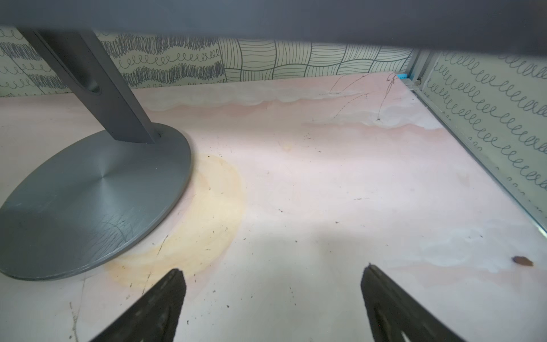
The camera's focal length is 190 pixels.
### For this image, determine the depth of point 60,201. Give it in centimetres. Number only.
21.9

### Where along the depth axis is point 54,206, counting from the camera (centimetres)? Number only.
21.4

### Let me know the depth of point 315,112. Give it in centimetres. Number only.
30.5

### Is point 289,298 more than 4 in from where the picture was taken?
yep

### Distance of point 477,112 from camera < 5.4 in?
nope

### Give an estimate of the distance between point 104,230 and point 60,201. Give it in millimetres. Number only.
86

